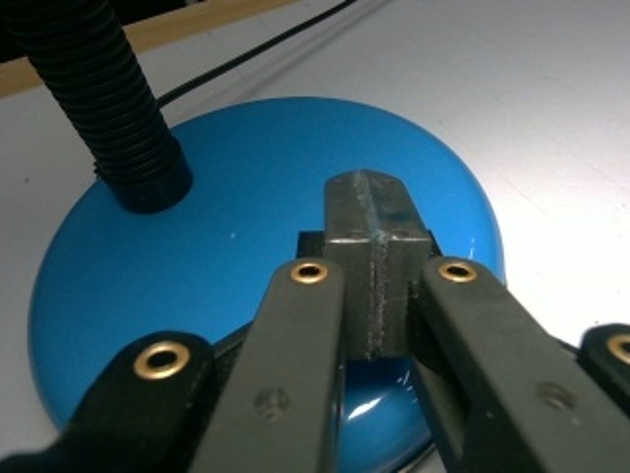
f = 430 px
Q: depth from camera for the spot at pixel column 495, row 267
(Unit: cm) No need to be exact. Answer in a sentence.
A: Along the camera's viewing axis, the spot at pixel column 495, row 267 is 11 cm out.
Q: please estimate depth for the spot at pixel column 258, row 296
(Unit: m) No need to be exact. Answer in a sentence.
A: The spot at pixel column 258, row 296 sits 0.11 m from the camera.
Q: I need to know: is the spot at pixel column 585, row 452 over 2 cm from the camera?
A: yes
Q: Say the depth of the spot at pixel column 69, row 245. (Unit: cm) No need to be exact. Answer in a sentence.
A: The range from the camera to the spot at pixel column 69, row 245 is 13 cm.
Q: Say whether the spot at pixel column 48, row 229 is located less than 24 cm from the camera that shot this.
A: yes
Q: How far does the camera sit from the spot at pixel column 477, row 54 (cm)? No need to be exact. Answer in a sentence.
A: In camera coordinates, the spot at pixel column 477, row 54 has a depth of 21 cm.
